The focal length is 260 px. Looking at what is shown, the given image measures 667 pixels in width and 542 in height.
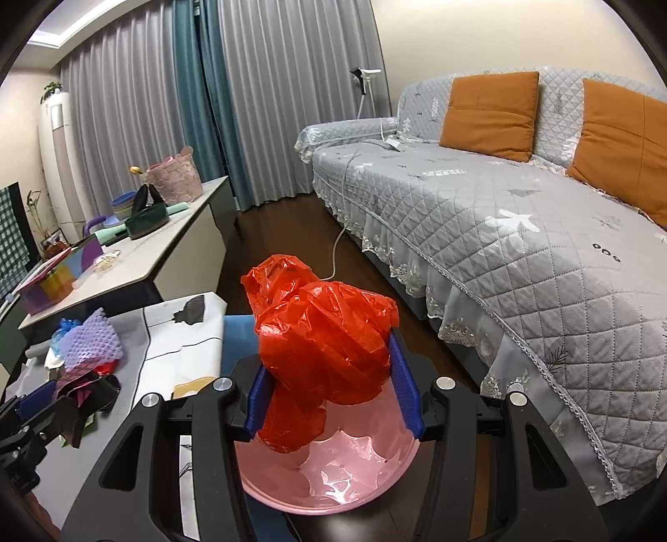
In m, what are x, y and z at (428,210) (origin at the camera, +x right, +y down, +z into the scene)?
(0.185, -0.123, 0.464)

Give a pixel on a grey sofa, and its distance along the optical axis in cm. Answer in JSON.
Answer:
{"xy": [500, 217], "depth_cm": 31.1}

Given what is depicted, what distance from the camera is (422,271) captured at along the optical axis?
21.46 inches

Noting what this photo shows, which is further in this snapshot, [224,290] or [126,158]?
[126,158]

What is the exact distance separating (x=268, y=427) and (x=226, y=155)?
2.185 meters

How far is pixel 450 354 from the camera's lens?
593mm

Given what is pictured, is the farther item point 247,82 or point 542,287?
point 247,82

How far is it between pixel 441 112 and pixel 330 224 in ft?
3.067

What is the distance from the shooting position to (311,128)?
1.484 metres

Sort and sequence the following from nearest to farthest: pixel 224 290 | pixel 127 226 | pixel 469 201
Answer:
pixel 469 201 → pixel 127 226 → pixel 224 290

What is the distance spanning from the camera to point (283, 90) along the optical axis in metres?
1.688

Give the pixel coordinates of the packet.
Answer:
[79, 385]

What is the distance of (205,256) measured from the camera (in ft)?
2.260

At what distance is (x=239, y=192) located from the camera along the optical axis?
6.521 feet

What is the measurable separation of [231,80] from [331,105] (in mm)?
880

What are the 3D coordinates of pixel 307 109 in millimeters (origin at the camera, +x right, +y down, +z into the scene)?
(-220, -1376, 1830)

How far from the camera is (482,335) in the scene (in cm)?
39.1

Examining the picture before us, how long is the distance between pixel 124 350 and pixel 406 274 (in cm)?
63.0

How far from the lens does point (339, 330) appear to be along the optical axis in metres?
0.097

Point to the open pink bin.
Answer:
[333, 475]

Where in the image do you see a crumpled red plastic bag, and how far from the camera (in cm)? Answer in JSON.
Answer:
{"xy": [325, 355], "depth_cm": 9.1}
